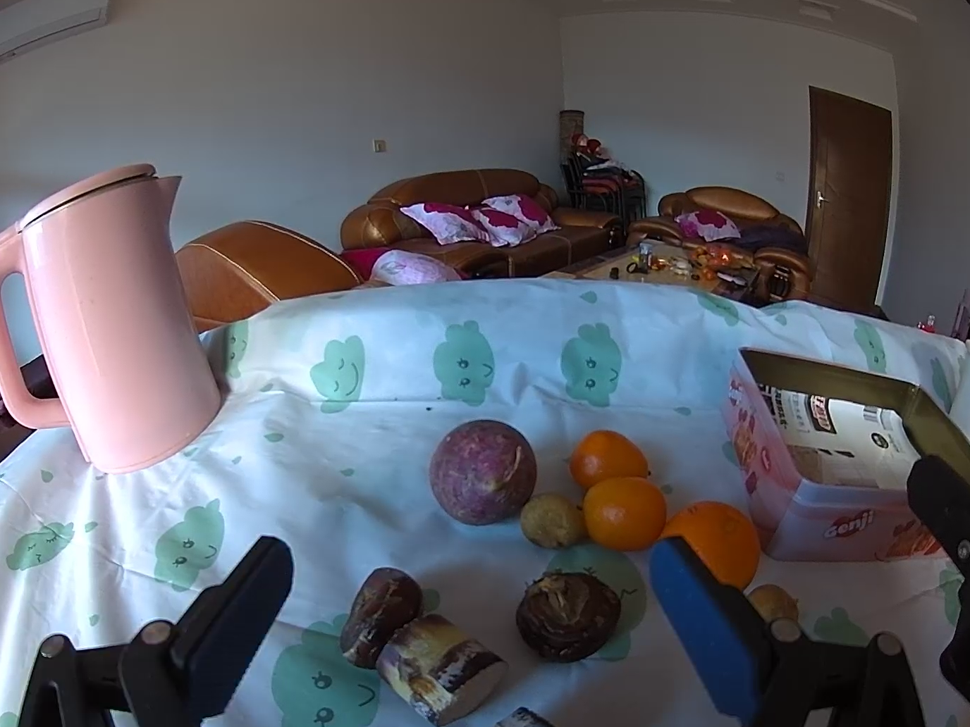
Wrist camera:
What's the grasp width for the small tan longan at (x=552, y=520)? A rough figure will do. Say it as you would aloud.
three centimetres
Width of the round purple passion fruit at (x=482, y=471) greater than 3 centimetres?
yes
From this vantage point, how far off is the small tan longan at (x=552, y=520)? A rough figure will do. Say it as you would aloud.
eighteen centimetres
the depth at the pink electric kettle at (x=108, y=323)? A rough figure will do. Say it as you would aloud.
twenty-one centimetres
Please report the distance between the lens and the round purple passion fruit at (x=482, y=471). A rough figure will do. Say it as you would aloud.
eighteen centimetres
